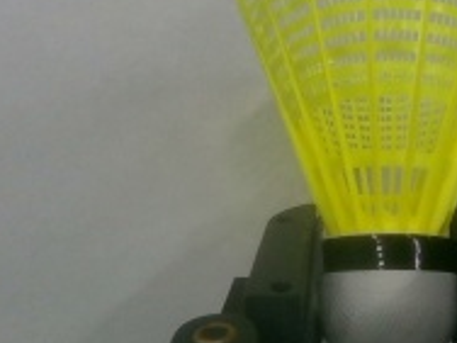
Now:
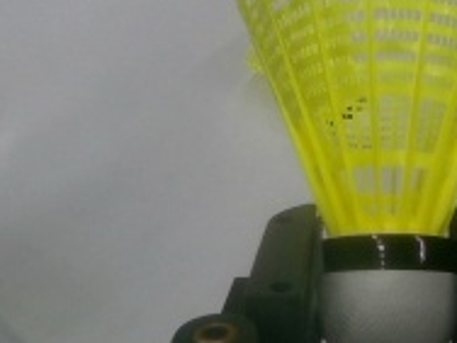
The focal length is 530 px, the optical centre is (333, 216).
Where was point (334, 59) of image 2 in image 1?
moved
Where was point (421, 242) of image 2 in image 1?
moved
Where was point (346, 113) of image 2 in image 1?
moved
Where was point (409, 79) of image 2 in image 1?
moved
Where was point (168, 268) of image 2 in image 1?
out of view
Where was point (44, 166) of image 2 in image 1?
out of view
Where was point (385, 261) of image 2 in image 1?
moved
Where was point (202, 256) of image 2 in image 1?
out of view
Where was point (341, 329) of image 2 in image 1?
on the gripper
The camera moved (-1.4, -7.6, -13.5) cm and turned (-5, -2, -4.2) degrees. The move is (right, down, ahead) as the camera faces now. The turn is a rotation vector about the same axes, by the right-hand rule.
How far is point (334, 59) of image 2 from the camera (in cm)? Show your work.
Match in image 1: it moved, so can't triangulate
Depth by eye ≈ 9.3 cm
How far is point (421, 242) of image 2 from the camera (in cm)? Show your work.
Match in image 1: it moved, so can't triangulate
Depth by eye ≈ 9.2 cm
